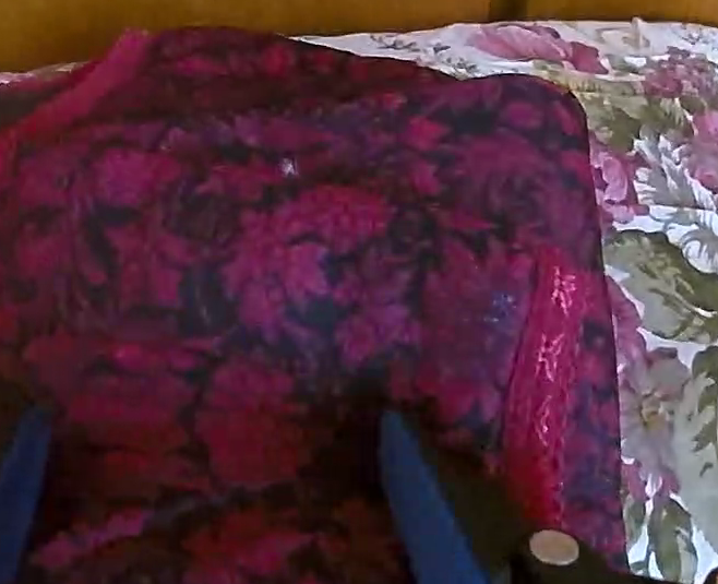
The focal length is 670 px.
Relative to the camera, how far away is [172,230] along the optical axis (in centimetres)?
12.3

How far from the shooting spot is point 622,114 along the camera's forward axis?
267 millimetres

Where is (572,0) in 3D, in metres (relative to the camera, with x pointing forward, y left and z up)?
(0.363, -0.136, 0.169)

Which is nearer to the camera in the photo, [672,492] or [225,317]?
[225,317]

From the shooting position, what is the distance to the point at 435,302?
4.75 inches

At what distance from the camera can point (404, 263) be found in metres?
0.12

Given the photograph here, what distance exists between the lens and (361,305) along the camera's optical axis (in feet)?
0.39

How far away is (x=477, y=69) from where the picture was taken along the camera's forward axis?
0.28 metres

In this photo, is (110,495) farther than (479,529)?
Yes

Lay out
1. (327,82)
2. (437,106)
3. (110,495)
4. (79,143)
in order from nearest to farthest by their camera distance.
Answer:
(110,495) < (79,143) < (437,106) < (327,82)

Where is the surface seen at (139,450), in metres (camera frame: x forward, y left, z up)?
(0.108, 0.037, -0.028)

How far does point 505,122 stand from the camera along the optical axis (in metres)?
0.16

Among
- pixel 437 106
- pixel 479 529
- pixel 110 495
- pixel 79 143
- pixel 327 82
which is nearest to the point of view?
pixel 479 529

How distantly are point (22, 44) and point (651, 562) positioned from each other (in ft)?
1.18

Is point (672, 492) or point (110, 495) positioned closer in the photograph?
point (110, 495)

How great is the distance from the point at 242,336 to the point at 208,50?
0.13 m

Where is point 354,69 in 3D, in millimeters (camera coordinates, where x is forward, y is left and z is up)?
(209, 0, 72)

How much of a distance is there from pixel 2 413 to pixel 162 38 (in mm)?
157

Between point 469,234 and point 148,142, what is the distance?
0.07 m

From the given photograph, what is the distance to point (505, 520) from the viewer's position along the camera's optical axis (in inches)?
3.36

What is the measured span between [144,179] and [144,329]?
0.103ft

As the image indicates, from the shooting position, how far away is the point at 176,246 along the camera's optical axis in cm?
12.1

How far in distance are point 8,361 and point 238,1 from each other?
0.27 m
